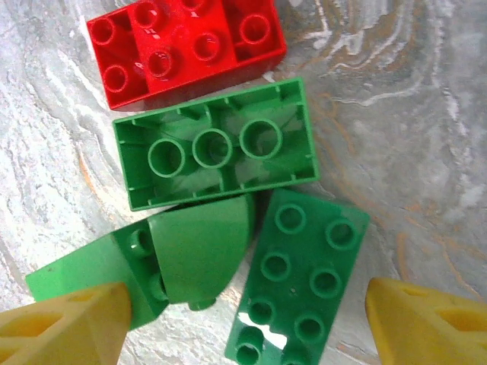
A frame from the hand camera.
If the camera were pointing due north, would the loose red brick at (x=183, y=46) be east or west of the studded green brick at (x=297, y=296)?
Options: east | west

west

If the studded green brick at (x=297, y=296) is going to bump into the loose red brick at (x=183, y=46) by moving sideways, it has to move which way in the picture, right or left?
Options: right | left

left

